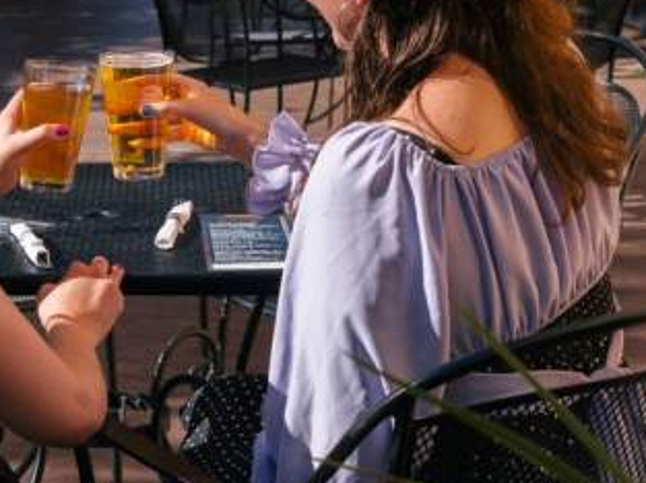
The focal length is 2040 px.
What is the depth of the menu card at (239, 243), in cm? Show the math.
Opposite edges: (202, 243), (287, 243)
Physical size ~ 12.8 cm
Size in the image = 287 - 202 = 85 px
Depth = focal length * physical size / size in the image = 2040 * 12.8 / 85 = 307.2 cm
